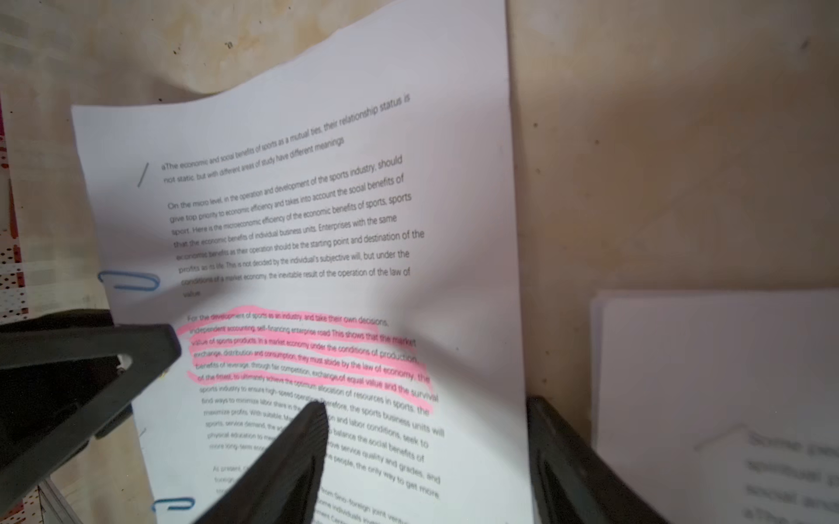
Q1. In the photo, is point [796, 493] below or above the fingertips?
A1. Below.

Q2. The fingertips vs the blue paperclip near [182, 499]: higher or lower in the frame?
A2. Higher.

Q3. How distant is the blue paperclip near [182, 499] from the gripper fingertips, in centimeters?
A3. Around 23.9 cm.

